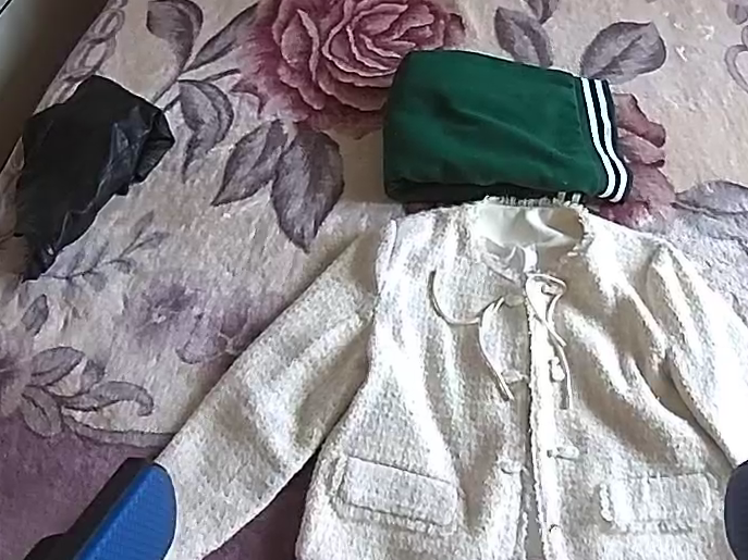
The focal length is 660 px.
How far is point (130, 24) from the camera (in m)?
1.176
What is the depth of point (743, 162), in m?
0.903
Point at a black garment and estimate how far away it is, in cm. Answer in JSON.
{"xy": [84, 171], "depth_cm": 88.9}
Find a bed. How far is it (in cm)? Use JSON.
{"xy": [8, 486], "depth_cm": 67.5}
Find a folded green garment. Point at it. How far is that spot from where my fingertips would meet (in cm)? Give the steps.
Where the fingertips would meet: pixel (438, 437), depth ≈ 13.1 cm
Folded green garment: pixel (498, 127), depth ≈ 86.6 cm
Ahead = object depth - fingertip depth = 86.6 - 13.1 = 73.5 cm
Right of the fingertips ≈ 7.7 cm
Down from the fingertips ≈ -21.7 cm
Straight-line distance = sqrt(ahead^2 + right^2 + down^2) = sqrt(73.5^2 + 7.7^2 + (-21.7)^2) = 77.0 cm
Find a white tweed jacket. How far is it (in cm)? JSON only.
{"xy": [509, 399], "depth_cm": 71.5}
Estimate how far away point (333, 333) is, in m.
0.763
